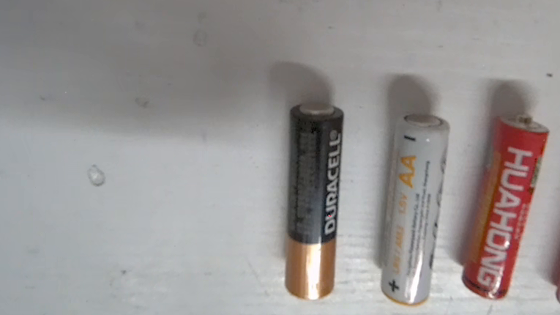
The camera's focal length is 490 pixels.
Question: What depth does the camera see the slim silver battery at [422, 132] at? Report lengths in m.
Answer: 0.123 m or so.

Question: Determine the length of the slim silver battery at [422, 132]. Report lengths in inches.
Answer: I'd put the slim silver battery at [422, 132] at 1.9 in.

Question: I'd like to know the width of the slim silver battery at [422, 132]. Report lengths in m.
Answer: It's about 0.014 m across.

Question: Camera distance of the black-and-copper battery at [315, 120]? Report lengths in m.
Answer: Maybe 0.120 m.

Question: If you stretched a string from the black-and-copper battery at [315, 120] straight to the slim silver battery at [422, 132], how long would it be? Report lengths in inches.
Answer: About 1.1 in apart.

